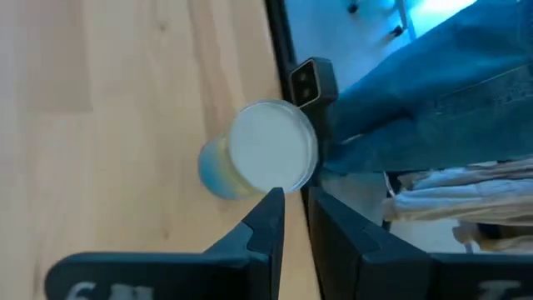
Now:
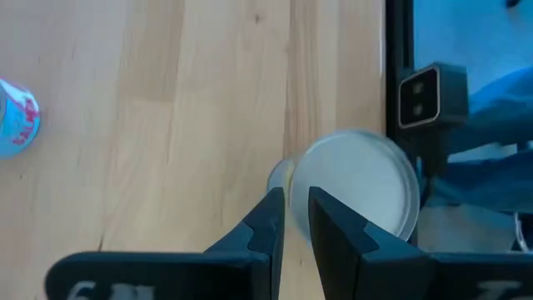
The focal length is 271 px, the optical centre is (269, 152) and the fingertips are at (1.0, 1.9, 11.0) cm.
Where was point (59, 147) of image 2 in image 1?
out of view
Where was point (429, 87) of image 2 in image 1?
[309, 75]
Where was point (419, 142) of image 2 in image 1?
[311, 116]
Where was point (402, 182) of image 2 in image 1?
[307, 141]
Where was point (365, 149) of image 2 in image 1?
[274, 116]
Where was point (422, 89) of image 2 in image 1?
[305, 77]
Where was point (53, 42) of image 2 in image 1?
out of view
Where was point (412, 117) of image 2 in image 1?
[303, 98]
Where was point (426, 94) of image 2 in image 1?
[309, 80]
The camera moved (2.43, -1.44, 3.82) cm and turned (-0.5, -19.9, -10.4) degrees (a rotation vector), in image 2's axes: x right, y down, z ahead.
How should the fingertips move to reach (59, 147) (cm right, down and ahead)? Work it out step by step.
Same point in image 1: out of view, so can't triangulate
Depth by eye ≈ 21.1 cm
Right of the camera ≈ -16.6 cm
Down from the camera ≈ -0.5 cm
Offset = (right, down, depth) - fingertips = (-16.6, -0.5, 21.1) - (1.0, 1.9, 11.0) = (-17.6, -2.4, 10.1) cm
Between the fingers? no
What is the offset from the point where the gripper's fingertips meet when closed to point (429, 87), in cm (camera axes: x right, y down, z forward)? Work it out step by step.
Same point in image 1: (309, 75)
Lens distortion: small
With the camera's turn undone = (309, 75) rotated by (0.5, 19.9, 10.4) degrees = (431, 81)
Parallax in y = 81 - 87 = -6 px, too small to triangulate
Depth by eye ≈ 21.0 cm
Right of the camera ≈ 12.6 cm
Down from the camera ≈ -5.2 cm
Offset = (right, down, depth) - fingertips = (12.6, -5.2, 21.0) - (1.0, 1.9, 11.0) = (11.6, -7.1, 10.0) cm
Between the fingers? no
